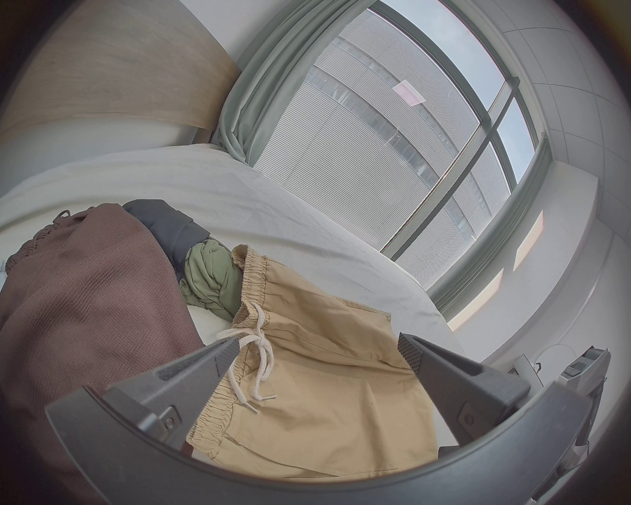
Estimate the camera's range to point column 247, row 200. 541 mm
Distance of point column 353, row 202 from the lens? 1264 mm
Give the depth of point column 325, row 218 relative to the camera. 1043 mm
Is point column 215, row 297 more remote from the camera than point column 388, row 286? no
